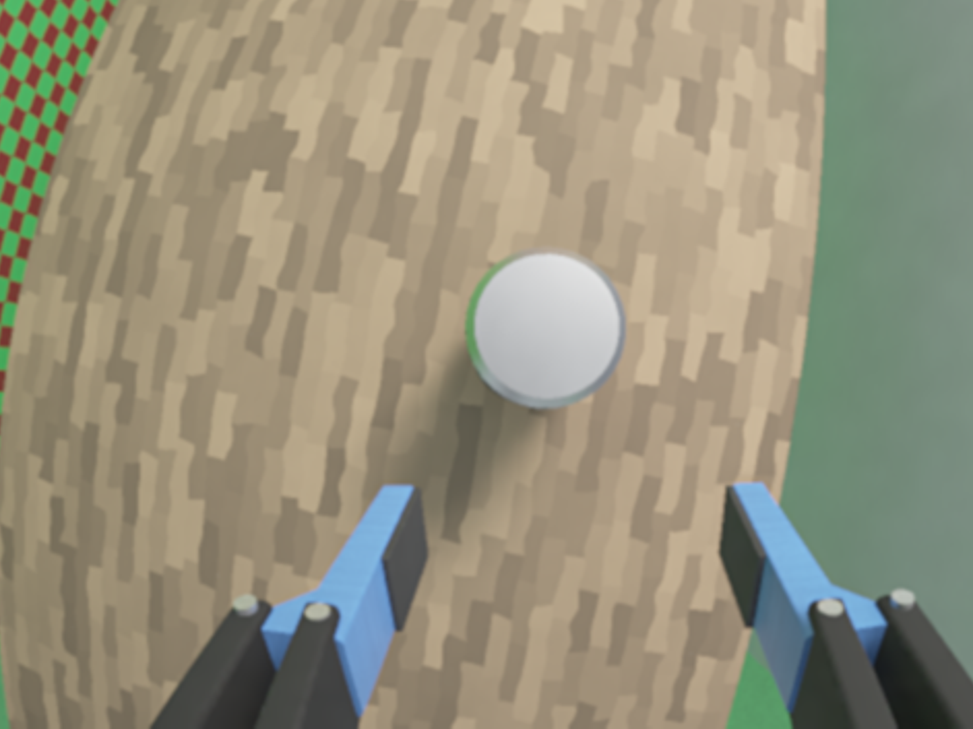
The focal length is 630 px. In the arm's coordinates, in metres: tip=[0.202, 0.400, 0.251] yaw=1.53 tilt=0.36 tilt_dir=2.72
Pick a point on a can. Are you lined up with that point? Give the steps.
Can: pixel (544, 327)
Where the gripper would land: (521, 448)
Offset right in the picture ≈ 0.003 m
Offset up in the picture ≈ 0.059 m
Picture right, in the arm's axes = (cos(yaw), sin(yaw)) = (cos(1.53), sin(1.53)) = (0.041, 0.999)
Picture up, in the arm's axes = (-sin(yaw), cos(yaw)) = (-0.999, 0.041)
Move = offset right × picture right + offset up × picture up = 0.003 × (0.041, 0.999) + 0.059 × (-0.999, 0.041) = (-0.059, 0.005) m
New position = tip + move = (0.202, 0.400) + (-0.059, 0.005) = (0.143, 0.405) m
Distance to move = √((-0.059)² + 0.005²) = 0.059 m
Lined up (within 0.02 m)? 0.059 ≥ 0.02, so no
